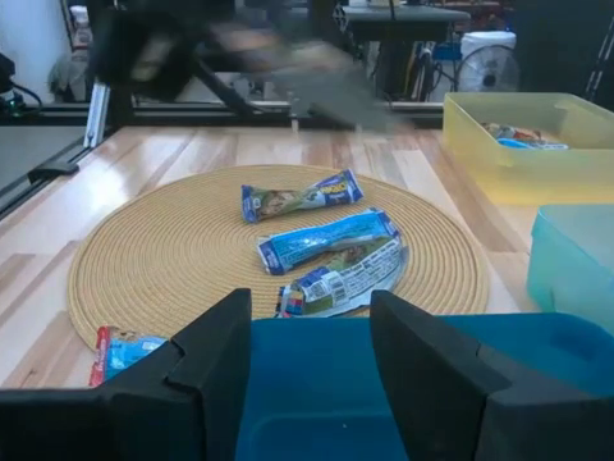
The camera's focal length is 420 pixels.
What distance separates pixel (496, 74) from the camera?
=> 162.3 inches
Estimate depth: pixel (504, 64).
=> 159.8 inches
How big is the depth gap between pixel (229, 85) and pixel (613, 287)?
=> 18.6 inches
